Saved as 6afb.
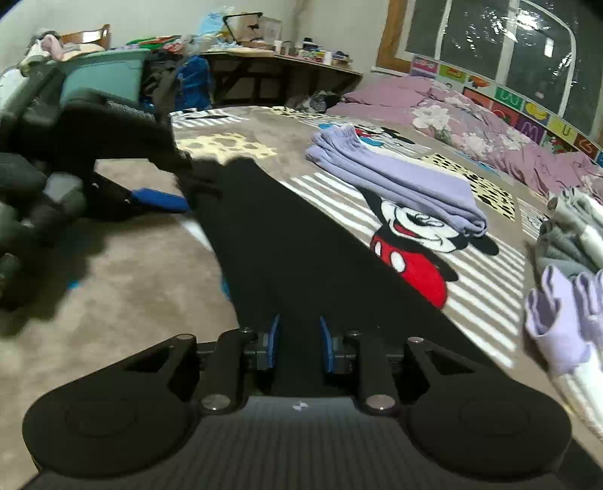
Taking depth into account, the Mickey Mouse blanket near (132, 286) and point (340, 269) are 0.136 m apart.
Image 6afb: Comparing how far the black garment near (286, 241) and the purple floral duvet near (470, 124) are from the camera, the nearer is the black garment.
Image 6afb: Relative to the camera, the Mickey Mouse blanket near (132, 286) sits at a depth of 0.154 m.
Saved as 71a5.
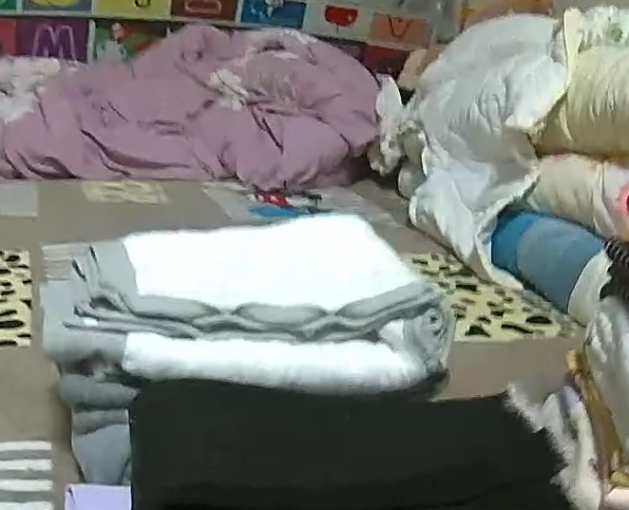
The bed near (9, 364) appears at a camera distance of 0.533 m.
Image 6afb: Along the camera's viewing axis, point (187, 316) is 0.147 m out.
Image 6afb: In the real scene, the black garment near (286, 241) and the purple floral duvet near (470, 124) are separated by 1.226 m, point to point.
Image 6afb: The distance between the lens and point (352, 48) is 1.438 m.
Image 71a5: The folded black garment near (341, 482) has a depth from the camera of 0.280 m.
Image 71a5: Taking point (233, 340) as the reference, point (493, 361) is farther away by 0.274 m.
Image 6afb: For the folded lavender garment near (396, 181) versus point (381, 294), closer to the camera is point (381, 294).
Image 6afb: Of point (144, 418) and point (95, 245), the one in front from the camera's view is point (144, 418).
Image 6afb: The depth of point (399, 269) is 0.221 m.
